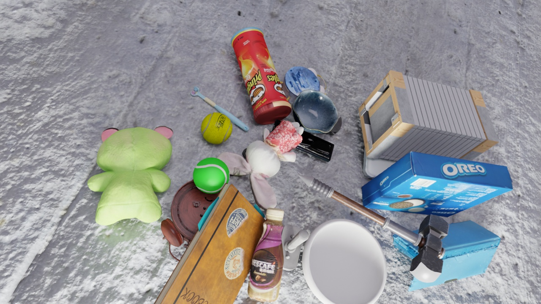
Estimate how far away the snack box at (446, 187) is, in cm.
83.9
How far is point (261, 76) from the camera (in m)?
0.849
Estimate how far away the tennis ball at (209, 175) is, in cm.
69.5
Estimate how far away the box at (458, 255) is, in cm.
87.5
